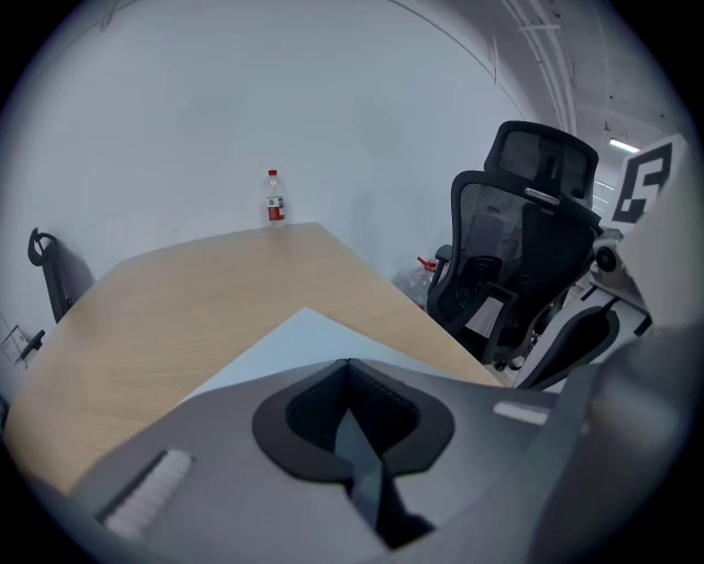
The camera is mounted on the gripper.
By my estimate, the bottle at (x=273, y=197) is 56.8 centimeters from the camera.
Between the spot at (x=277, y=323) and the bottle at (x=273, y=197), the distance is 54.7 centimeters.
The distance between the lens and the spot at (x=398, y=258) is 109.0 centimeters.
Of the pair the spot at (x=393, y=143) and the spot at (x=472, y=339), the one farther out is the spot at (x=393, y=143).
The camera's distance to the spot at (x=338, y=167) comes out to 65.9 centimeters.
